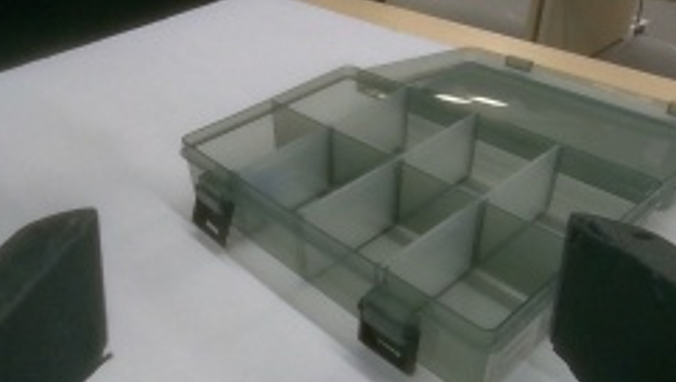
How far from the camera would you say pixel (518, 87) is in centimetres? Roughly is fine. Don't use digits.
Forty-four centimetres.
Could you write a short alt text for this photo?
An open, see-through plastic organizer with divided compartments sits on a white surface between two dark gripper fingers.
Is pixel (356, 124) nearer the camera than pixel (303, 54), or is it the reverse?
Pixel (356, 124).
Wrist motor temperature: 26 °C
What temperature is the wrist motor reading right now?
26 °C
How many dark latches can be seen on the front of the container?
Two latches
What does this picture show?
It shows an empty, greenish-grey transparent compartment case with its lid open, resting on a white surface and viewed from between a gripper's dark fingers.
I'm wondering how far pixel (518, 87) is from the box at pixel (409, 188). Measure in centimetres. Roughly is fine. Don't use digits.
Eighteen centimetres.
